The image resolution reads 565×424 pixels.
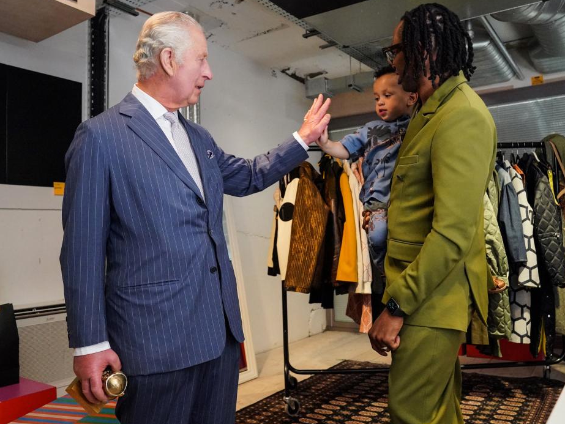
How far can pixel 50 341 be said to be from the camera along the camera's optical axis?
2.89 metres

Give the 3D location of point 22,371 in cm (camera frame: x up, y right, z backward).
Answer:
(-85, -139, -274)

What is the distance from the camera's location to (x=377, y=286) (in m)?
2.66

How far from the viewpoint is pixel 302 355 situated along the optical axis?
449cm

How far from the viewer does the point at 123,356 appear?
1.28m

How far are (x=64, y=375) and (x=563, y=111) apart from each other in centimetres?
437

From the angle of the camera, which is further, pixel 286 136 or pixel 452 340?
pixel 286 136

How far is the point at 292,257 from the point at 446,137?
169 cm

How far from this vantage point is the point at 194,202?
1377 millimetres

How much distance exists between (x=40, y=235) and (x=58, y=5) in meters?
1.28

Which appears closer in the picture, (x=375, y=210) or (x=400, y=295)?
(x=400, y=295)

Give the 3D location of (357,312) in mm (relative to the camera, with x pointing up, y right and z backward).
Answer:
(-592, 438, -3009)

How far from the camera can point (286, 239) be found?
2900 millimetres

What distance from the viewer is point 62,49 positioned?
10.3 ft

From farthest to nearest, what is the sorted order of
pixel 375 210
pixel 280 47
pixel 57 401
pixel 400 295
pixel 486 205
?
pixel 280 47 → pixel 486 205 → pixel 57 401 → pixel 375 210 → pixel 400 295

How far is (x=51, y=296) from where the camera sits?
3.02m

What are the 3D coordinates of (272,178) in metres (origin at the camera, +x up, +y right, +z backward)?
(0.12, -0.03, -1.82)

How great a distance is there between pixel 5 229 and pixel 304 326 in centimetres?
320

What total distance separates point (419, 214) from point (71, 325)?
918mm

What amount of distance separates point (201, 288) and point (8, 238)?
6.47 ft

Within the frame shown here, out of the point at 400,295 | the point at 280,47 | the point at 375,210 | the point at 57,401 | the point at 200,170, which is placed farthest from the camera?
the point at 280,47

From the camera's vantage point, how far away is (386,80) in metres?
2.10

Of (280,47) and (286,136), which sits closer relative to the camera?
(280,47)
